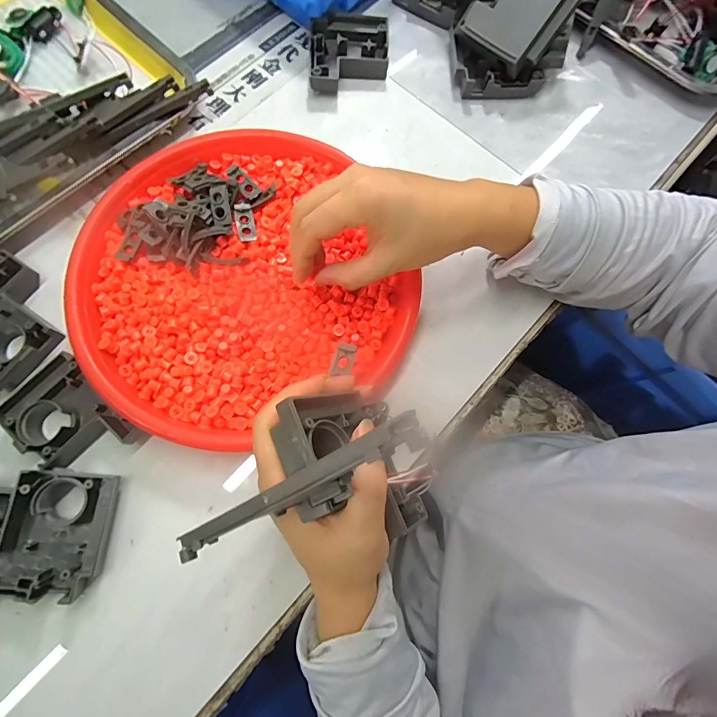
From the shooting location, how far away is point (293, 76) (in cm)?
37.8

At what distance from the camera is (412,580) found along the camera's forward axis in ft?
1.20

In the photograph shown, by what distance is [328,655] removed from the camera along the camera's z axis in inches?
8.13

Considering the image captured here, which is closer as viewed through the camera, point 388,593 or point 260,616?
point 388,593

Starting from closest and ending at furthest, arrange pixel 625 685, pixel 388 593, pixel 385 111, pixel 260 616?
1. pixel 625 685
2. pixel 388 593
3. pixel 260 616
4. pixel 385 111

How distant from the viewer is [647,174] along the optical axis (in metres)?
0.37

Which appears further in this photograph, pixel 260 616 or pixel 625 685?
pixel 260 616

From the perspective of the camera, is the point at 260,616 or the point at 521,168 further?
the point at 521,168

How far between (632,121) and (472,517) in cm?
41.0

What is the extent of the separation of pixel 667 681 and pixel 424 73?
47.8 cm

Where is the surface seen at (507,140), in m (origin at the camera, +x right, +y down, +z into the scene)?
(0.142, -0.208, 0.370)

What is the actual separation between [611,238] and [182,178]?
1.072 ft

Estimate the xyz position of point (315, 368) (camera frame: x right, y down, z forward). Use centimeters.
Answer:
(-3.1, 0.8, 28.4)

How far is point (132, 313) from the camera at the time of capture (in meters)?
0.29

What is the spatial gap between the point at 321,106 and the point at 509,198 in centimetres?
22.4

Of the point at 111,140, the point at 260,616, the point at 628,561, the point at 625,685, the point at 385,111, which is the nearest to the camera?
the point at 625,685

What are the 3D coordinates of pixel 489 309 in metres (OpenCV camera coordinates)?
(0.113, -0.042, 0.334)

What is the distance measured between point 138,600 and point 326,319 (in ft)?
0.76

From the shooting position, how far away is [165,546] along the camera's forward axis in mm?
269

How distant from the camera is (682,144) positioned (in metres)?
0.38

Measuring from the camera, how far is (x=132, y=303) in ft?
0.94

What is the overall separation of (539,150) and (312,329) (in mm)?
281

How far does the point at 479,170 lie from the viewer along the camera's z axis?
36.3 cm
